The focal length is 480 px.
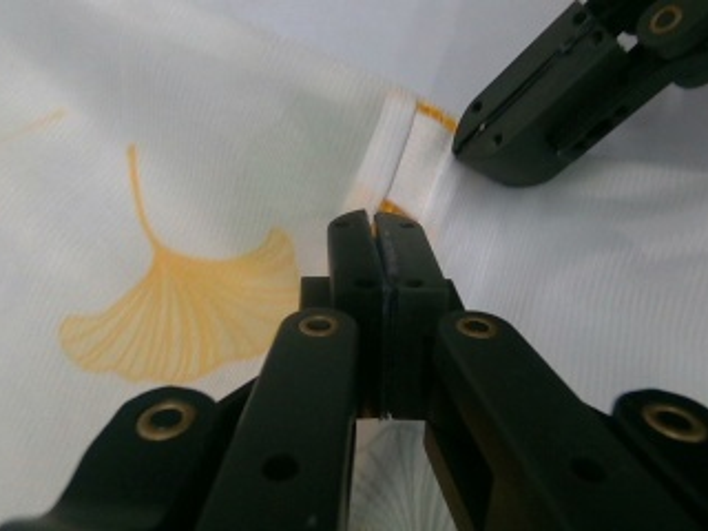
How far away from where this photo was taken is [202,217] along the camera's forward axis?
0.394ft

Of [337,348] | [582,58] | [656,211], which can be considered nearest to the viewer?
[337,348]

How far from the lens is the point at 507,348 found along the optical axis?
6.6 centimetres

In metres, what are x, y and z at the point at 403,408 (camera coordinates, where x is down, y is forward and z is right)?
(0.023, 0.078, 0.008)

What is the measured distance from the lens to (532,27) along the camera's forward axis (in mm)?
149

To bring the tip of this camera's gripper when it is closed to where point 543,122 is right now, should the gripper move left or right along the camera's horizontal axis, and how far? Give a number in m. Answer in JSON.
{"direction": "right", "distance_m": 0.040}

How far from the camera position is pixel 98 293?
0.370 ft

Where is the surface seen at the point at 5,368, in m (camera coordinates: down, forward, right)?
(0.024, 0.106, -0.080)

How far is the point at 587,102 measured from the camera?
103mm

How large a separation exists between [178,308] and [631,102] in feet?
0.353

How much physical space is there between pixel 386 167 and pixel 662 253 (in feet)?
0.233

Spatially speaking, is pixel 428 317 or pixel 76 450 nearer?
pixel 428 317

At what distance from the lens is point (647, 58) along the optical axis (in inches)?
3.72

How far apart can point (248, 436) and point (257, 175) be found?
8.6 cm

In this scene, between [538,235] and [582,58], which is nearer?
[582,58]

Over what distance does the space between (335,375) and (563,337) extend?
7.8 cm

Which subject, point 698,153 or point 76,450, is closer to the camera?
point 76,450

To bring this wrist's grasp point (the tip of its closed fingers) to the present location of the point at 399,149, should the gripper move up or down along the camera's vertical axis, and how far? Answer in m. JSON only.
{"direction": "up", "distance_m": 0.026}

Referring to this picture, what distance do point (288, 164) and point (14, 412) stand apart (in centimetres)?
8.6

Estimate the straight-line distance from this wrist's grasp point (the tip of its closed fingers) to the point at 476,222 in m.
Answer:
0.035

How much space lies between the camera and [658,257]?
11.9 cm

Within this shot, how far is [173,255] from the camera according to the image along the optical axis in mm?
117

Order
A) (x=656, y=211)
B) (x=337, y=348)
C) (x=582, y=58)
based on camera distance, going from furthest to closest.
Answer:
(x=656, y=211), (x=582, y=58), (x=337, y=348)

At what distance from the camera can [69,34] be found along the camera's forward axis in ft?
0.452

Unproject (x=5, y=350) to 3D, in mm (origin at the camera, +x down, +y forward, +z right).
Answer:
(20, 108, -81)

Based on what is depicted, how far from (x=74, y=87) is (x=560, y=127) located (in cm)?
12.8

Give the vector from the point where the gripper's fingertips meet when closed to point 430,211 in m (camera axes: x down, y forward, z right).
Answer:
(-0.009, 0.016, 0.018)
